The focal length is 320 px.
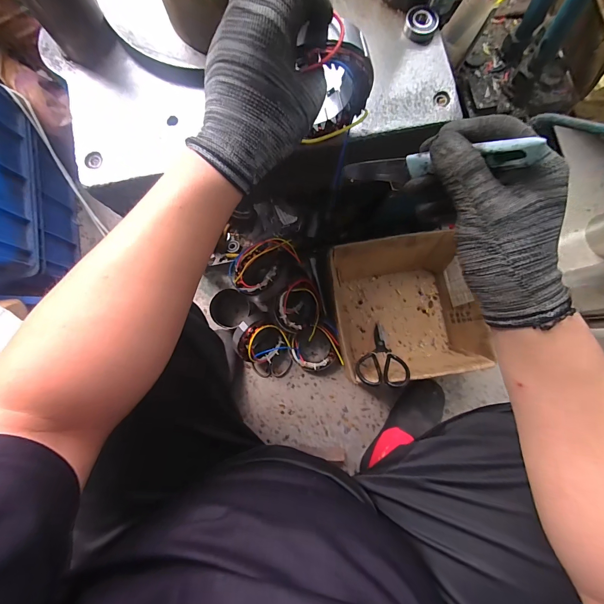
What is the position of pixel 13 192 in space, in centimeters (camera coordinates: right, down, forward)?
(-57.9, -21.9, 63.8)

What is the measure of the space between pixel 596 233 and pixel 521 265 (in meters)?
0.88

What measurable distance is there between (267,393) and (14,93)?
85.6 cm

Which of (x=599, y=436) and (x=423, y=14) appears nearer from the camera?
(x=599, y=436)

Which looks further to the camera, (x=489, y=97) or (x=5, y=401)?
(x=489, y=97)

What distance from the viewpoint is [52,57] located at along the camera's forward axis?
1.268ft

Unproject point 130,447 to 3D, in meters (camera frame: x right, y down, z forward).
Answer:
(-0.185, 0.157, 0.348)

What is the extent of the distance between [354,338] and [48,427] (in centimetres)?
63.9

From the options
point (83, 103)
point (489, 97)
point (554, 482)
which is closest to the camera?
point (554, 482)

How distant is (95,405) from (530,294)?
0.33 metres

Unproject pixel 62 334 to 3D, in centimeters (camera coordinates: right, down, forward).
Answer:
(-16.7, 2.2, 22.4)

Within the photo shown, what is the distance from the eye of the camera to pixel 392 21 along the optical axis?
0.40 metres

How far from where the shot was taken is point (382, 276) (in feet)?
2.63

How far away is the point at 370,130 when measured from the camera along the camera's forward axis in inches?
14.91

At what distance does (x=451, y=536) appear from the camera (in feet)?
1.14

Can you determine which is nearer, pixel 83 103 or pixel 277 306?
pixel 83 103

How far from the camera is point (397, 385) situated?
24.15 inches

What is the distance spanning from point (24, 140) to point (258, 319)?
635 mm

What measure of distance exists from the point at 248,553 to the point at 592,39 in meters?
0.76

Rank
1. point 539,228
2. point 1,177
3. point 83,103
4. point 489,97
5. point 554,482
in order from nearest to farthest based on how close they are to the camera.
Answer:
point 539,228
point 554,482
point 83,103
point 489,97
point 1,177

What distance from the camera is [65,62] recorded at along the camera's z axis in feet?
1.27

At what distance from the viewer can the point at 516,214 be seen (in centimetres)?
20.7

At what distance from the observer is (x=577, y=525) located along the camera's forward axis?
24.0 centimetres
